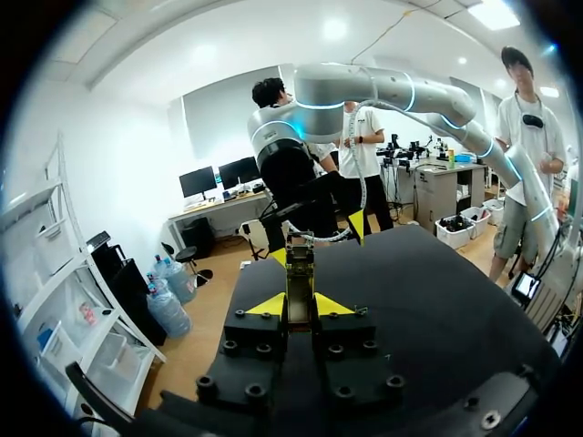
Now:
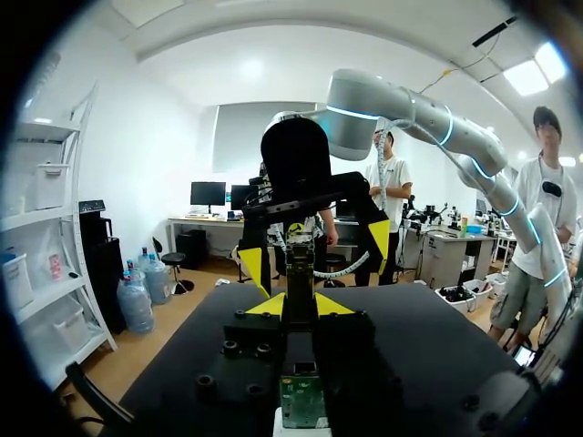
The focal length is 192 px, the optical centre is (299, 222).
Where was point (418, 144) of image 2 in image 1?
hidden
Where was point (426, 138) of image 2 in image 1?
[391, 109]
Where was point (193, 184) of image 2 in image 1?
[181, 178]
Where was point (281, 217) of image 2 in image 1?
[287, 216]
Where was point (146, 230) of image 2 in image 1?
[153, 239]
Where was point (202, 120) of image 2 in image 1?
[170, 114]
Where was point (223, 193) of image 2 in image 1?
[212, 176]
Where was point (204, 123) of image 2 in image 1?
[173, 116]
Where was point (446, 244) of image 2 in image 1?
[437, 177]
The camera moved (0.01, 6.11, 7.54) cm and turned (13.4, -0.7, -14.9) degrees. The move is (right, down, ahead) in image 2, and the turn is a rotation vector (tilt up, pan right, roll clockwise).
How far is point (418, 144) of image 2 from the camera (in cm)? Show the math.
Same point in image 1: hidden, so can't triangulate
Estimated depth ~ 251.1 cm
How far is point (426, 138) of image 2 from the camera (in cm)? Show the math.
Same point in image 1: (391, 109)
Lens distortion: too large to triangulate
Estimated depth ~ 28.6 cm
